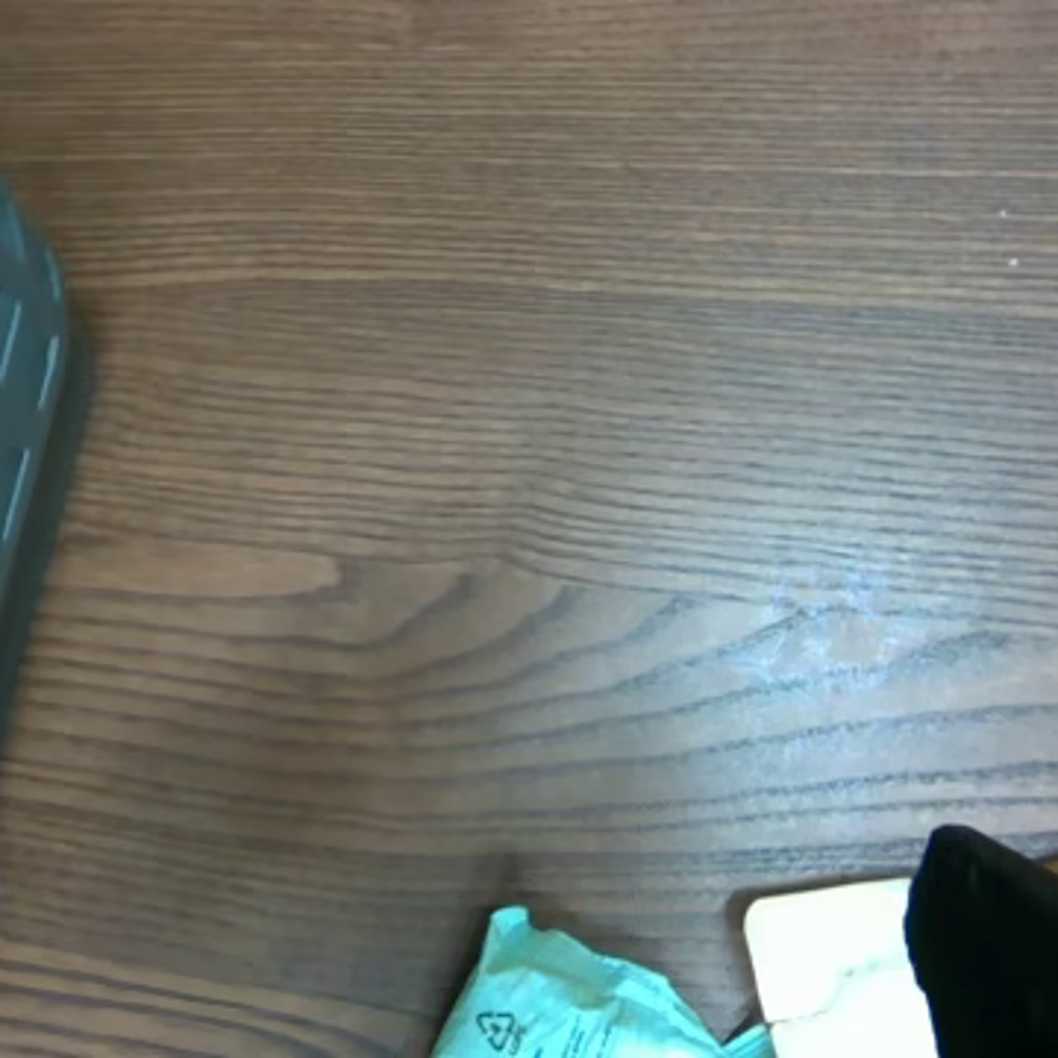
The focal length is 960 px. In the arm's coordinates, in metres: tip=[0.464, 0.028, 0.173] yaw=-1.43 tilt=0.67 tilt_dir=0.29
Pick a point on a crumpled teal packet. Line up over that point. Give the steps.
Crumpled teal packet: pixel (589, 997)
Spot straight below the gripper: (512, 781)
Gap right in the picture ~ 0.019 m
Gap up in the picture ~ -0.051 m
Picture right, in the arm's axes = (cos(yaw), sin(yaw)) = (cos(-1.43), sin(-1.43)) = (0.140, -0.990)
Picture up, in the arm's axes = (-sin(yaw), cos(yaw)) = (0.990, 0.140)
Move = gap right * picture right + gap up * picture up = 0.019 * (0.140, -0.990) + (-0.051) * (0.990, 0.140) = (-0.048, -0.026) m
Target = tip + move = (0.464, 0.028) + (-0.048, -0.026) = (0.416, 0.002) m
Distance to move = sqrt((-0.048)**2 + (-0.026)**2) = 0.055 m
Lined up before moving (within 0.02 m)? 0.055 >= 0.02, so no
